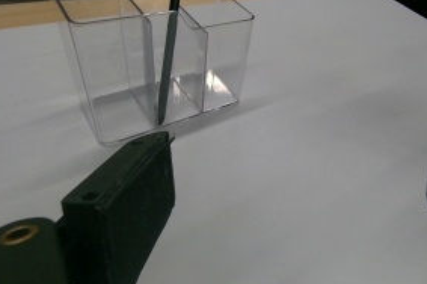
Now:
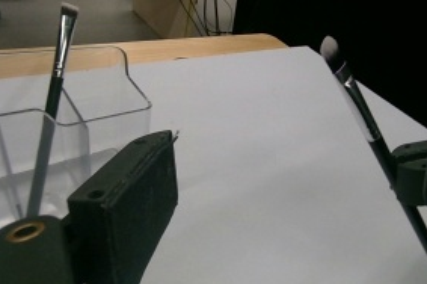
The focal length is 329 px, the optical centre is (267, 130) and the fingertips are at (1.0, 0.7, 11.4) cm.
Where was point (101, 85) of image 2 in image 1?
[201, 4]
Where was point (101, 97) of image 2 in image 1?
[204, 13]
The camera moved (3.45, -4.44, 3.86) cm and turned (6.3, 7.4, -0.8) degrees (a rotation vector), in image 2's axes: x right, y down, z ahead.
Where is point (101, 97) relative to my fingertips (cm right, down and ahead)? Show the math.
In image 1: (204, 13)
Lens distortion: small
Corrected for the turn = (204, 13) rotated by (-6.3, -7.4, 0.8) degrees = (163, 48)
Disparity in x = 163 - 101 = 62 px
Pixels from centre = 163 - 267 = -104 px
Depth = (focal length · move right - pixels from centre · move ahead) / disparity = (329 · 3.45 - (-104) · 3.86) / 62 = (1135.05 - (-401.44)) / 62 = 1536.49 / 62 = 24.8 cm
Right of the camera = (x - centre x) · depth / focal length = (101 - 267) · 24.8 / 329 = -12.5 cm
Down from the camera = (y - centre y) · depth / focal length = (97 - 130) · 24.8 / 329 = -2.5 cm
Offset = (right, down, depth) - fingertips = (-12.5, -2.5, 24.8) - (1.0, 0.7, 11.4) = (-13.5, -3.2, 13.4) cm
Between the fingers? no
